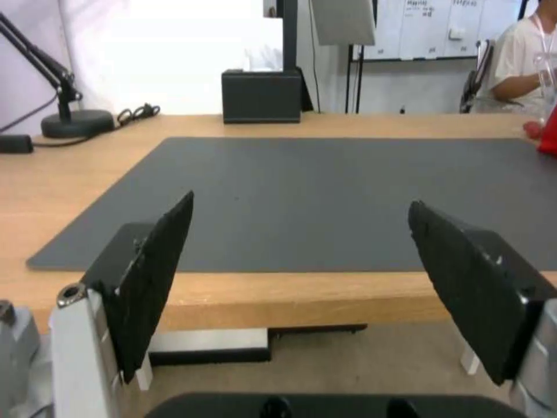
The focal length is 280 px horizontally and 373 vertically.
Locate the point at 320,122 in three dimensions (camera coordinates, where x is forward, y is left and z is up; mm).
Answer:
(739, -112, 170)

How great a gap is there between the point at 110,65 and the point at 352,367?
3.841ft

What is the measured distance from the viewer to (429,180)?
43.7 centimetres

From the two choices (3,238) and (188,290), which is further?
(3,238)

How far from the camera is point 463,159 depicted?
1.672 feet

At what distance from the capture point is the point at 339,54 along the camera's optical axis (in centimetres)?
281.4

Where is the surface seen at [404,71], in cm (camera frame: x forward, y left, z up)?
(289.4, -130.5, 107.2)

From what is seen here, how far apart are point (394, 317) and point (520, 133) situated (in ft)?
2.11

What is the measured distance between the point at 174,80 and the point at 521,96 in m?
1.95

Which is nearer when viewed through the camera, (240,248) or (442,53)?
(240,248)

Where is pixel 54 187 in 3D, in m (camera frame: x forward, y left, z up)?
(0.425, 0.341, 0.025)

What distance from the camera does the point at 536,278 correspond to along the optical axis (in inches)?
3.15

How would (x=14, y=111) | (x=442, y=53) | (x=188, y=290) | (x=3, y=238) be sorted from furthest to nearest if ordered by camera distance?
(x=442, y=53)
(x=14, y=111)
(x=3, y=238)
(x=188, y=290)

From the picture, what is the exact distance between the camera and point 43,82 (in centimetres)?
74.6

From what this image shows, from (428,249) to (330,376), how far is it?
112.5 centimetres

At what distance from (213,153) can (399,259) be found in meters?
0.37

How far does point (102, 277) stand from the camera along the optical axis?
0.272 ft

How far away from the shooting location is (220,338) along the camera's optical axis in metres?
1.14

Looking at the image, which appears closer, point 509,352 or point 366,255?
point 509,352

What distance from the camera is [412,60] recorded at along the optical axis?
271.7 cm

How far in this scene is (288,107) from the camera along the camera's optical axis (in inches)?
28.54

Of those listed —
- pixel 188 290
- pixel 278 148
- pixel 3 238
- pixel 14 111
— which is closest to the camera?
pixel 188 290

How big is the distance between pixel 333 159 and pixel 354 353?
90.7 centimetres
